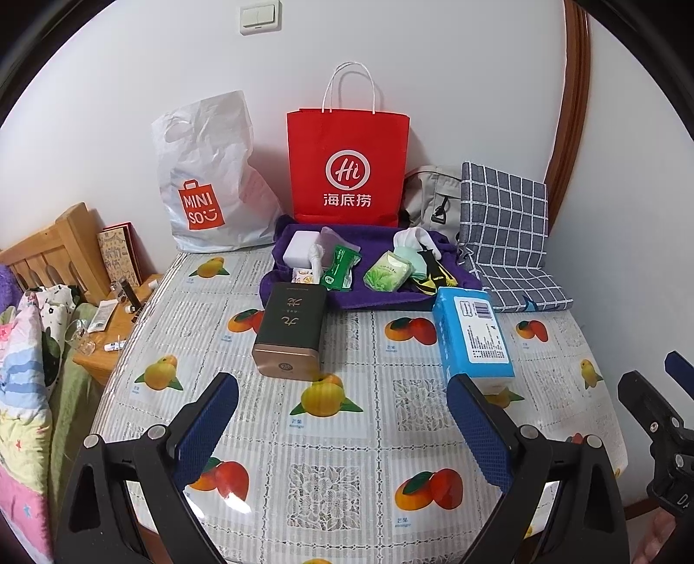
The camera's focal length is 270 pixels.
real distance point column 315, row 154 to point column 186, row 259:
0.35 m
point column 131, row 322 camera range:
0.58 m
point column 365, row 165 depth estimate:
0.46 m
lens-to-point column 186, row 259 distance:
0.51 m
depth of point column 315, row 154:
0.45 m
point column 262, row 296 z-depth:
0.40 m
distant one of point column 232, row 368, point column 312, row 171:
point column 312, row 171
